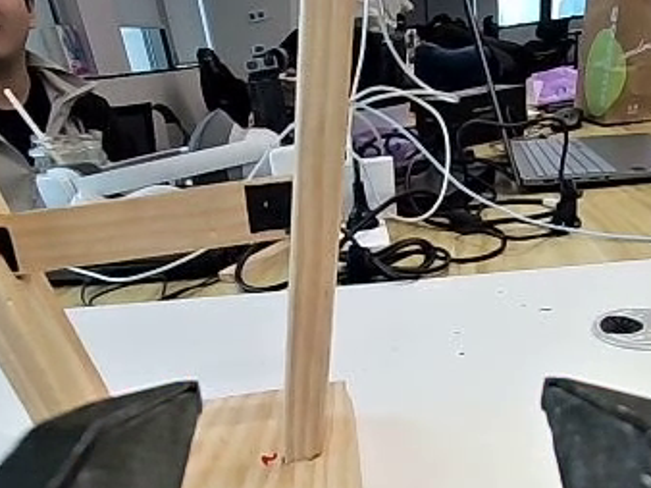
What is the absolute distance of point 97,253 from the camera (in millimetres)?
247

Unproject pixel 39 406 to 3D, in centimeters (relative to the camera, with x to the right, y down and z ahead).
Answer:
(-11.7, 6.7, 24.2)

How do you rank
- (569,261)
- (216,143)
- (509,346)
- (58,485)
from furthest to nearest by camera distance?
(216,143) → (569,261) → (509,346) → (58,485)

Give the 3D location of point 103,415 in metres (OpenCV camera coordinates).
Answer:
(-0.029, 0.023, 0.076)

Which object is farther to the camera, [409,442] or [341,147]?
[409,442]

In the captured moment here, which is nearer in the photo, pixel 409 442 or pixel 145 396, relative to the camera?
pixel 145 396

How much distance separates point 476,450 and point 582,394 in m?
0.203

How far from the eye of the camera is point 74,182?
0.722 m

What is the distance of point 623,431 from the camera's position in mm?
69

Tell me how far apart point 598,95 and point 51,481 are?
134.3 centimetres

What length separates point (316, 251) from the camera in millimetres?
231

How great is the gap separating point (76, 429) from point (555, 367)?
314 millimetres

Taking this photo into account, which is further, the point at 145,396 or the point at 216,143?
the point at 216,143

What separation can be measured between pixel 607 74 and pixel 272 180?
3.807 ft

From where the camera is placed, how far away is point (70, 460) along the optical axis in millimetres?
66

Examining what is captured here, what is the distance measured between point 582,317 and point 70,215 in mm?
317

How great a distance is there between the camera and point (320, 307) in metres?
0.235

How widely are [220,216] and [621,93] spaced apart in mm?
1178

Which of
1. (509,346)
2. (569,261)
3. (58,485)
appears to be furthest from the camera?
(569,261)

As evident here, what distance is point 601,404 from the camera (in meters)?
0.076

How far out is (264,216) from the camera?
9.54 inches

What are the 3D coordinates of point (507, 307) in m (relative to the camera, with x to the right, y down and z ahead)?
(0.134, 0.046, 0.420)

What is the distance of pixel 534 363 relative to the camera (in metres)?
0.339
